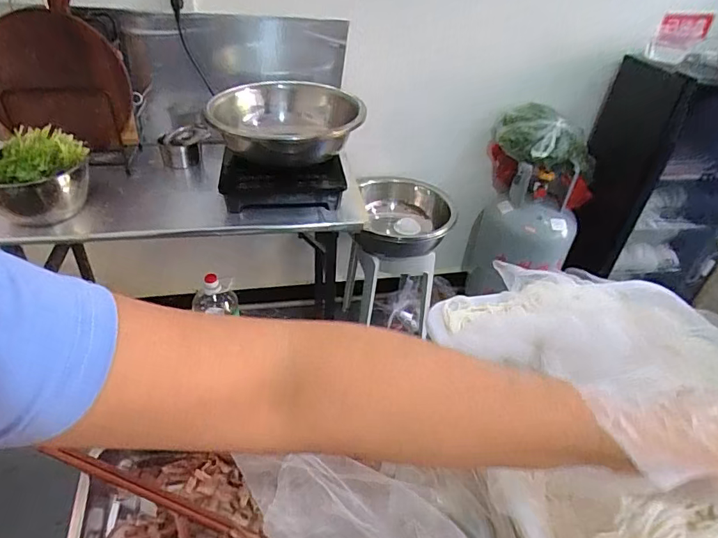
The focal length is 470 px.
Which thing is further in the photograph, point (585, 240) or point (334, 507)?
point (585, 240)

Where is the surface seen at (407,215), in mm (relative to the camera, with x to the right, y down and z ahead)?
(171, -195, 1706)

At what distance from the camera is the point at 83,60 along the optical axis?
44.55 inches

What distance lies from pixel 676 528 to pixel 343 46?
59.00 inches

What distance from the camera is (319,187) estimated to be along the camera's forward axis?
1191 mm

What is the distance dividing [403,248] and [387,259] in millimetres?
67

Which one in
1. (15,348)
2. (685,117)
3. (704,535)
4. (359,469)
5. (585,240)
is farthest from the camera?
(585,240)

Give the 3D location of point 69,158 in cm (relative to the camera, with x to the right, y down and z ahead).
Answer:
(-69.7, -26.5, 108.3)

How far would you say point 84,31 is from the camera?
3.586 ft

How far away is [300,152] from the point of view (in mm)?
1146

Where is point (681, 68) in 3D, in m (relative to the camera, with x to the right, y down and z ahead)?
(1.029, -0.644, 1.577)

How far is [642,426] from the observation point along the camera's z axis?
0.283 metres

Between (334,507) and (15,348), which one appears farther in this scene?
(334,507)

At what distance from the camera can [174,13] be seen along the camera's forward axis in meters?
1.246

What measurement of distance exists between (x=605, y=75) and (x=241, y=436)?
2.180 metres

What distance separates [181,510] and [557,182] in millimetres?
1688

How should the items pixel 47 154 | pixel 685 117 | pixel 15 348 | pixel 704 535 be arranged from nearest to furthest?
pixel 15 348
pixel 704 535
pixel 47 154
pixel 685 117

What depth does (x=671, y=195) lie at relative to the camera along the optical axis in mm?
1731

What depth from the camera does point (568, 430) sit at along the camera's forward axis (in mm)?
275

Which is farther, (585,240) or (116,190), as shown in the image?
(585,240)

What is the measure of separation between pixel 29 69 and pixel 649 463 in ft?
4.778

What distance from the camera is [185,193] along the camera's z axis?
1.304 meters

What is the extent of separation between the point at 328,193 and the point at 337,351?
0.961 metres
